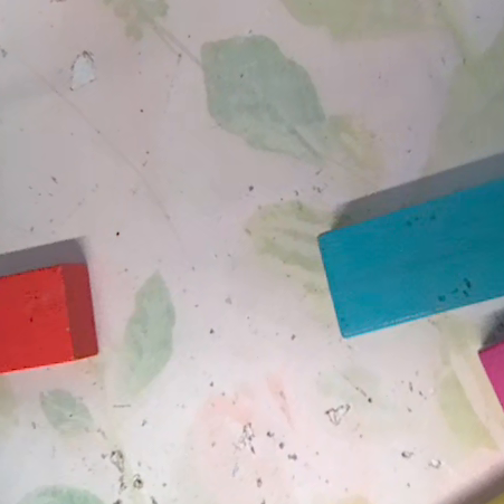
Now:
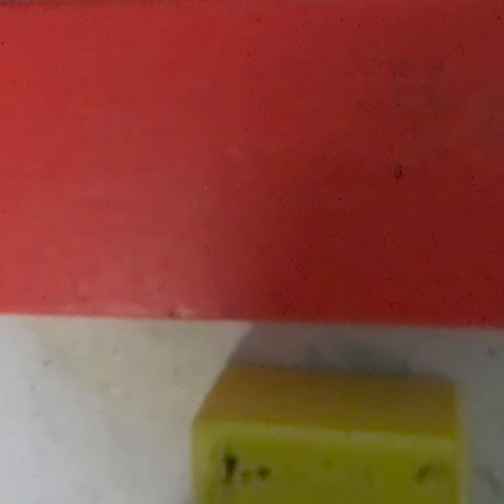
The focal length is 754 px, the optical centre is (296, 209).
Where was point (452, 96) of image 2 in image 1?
[42, 297]
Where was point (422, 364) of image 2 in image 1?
[76, 393]
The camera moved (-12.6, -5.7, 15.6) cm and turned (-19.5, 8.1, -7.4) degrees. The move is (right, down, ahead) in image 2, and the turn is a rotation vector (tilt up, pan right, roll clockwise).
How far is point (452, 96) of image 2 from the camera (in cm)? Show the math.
In image 1: (42, 297)
Lens distortion: small, but non-square pixels can throw off triangulation
Depth by eye ≈ 6.6 cm
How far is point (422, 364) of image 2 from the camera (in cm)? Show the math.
In image 1: (76, 393)
Lens distortion: small, but non-square pixels can throw off triangulation
Depth by eye ≈ 8.8 cm
